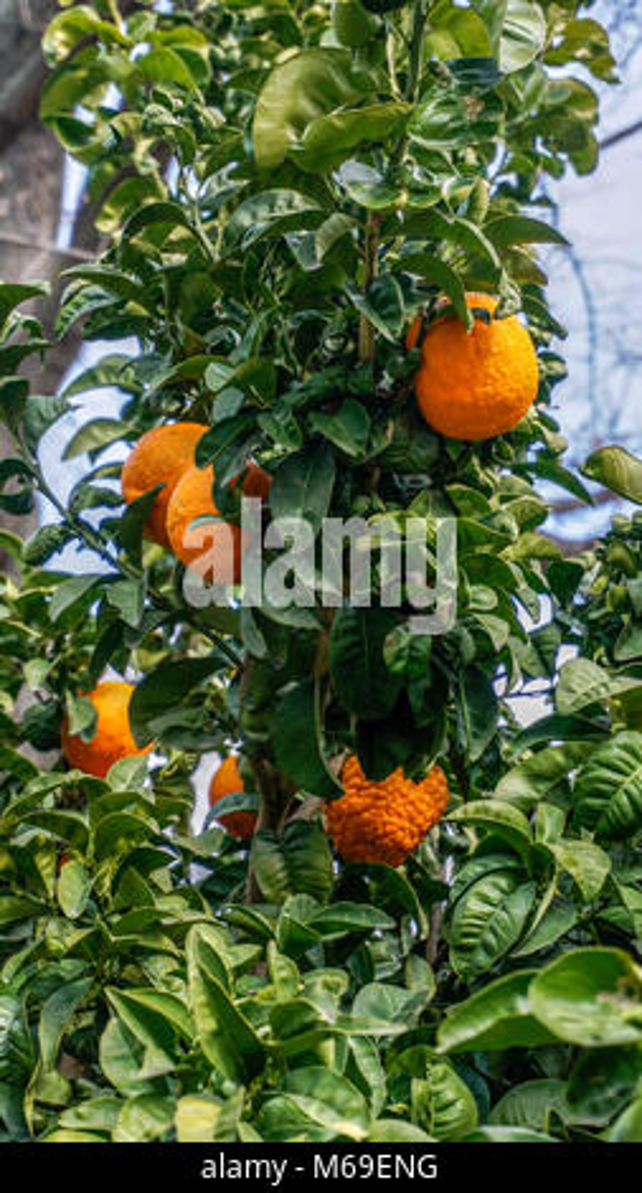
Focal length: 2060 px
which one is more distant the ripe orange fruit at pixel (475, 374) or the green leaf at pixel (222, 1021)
The more distant is the ripe orange fruit.
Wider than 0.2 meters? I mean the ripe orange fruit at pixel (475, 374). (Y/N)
N.
